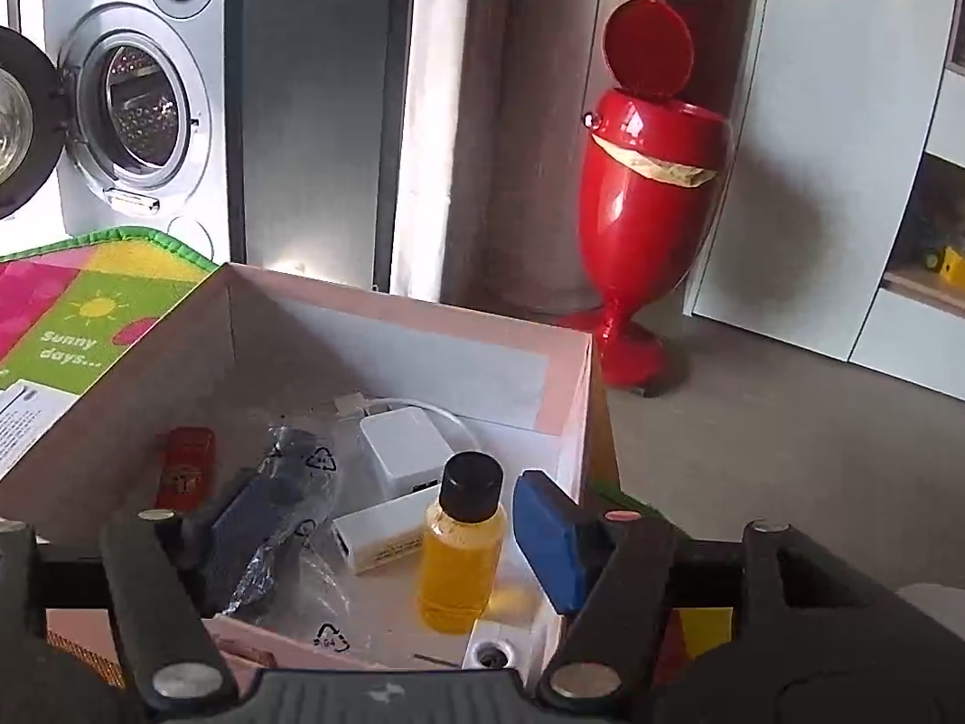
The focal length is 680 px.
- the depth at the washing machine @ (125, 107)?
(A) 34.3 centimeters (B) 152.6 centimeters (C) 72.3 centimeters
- (B)
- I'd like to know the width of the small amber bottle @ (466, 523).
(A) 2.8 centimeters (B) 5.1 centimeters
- (A)
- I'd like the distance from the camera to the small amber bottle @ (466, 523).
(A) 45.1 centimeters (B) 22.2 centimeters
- (B)
